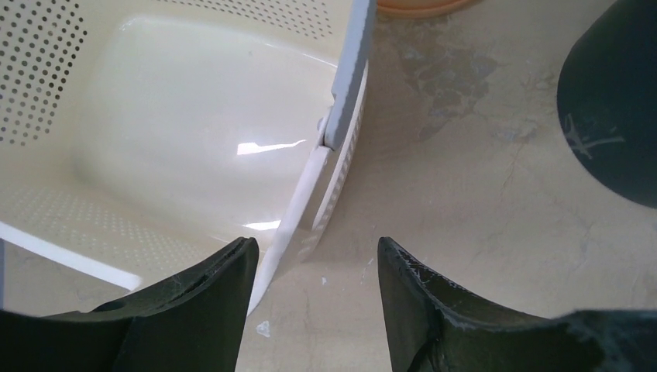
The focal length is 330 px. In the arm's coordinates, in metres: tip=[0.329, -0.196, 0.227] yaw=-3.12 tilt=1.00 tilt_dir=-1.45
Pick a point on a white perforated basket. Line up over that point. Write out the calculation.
White perforated basket: pixel (170, 155)
Where the gripper would land: (356, 241)
Offset right in the picture ~ -0.220 m
Offset up in the picture ~ 0.101 m
Picture right, in the arm's axes = (cos(yaw), sin(yaw)) = (cos(-3.12), sin(-3.12)) = (-1.000, -0.022)
Picture up, in the arm's axes = (-sin(yaw), cos(yaw)) = (0.022, -1.000)
Move = offset right * picture right + offset up * picture up = -0.220 * (-1.000, -0.022) + 0.101 * (0.022, -1.000) = (0.222, -0.096) m
Goal = tip + move = (0.329, -0.196) + (0.222, -0.096) = (0.551, -0.292) m
Distance to move = sqrt(0.222**2 + (-0.096)**2) = 0.242 m
Lined up already (within 0.02 m)? 0.242 >= 0.02, so no
